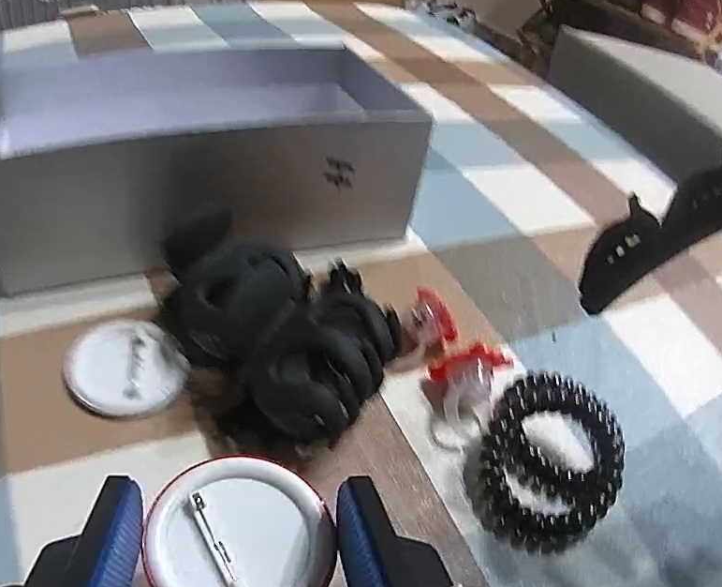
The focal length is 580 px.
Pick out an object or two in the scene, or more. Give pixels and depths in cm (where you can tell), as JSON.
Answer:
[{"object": "black beaded bracelet", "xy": [552, 460]}, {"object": "open grey box", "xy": [200, 170], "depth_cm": 20.4}, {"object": "round red-rimmed pin badge", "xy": [238, 549], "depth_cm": 10.8}]

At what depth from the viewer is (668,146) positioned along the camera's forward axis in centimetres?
46.8

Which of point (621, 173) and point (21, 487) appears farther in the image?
point (621, 173)

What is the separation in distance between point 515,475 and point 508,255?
0.416 feet

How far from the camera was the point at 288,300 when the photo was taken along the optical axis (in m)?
0.177

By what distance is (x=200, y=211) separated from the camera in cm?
18.7

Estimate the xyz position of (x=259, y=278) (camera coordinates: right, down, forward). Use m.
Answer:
(-0.029, -0.004, 0.167)

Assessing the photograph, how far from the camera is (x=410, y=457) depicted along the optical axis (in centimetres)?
18.5

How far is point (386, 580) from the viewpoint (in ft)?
0.270

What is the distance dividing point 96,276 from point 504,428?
16.5 centimetres

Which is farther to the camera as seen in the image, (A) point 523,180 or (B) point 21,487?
(A) point 523,180

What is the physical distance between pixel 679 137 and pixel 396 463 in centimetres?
43.9

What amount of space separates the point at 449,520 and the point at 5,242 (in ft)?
0.608

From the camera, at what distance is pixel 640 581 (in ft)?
0.533

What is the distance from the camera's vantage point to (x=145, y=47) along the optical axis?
0.438 metres

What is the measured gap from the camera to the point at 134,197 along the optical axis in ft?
0.654

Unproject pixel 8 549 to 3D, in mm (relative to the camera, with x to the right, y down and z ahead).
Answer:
(-98, 72, 130)

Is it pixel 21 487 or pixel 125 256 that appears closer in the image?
pixel 21 487
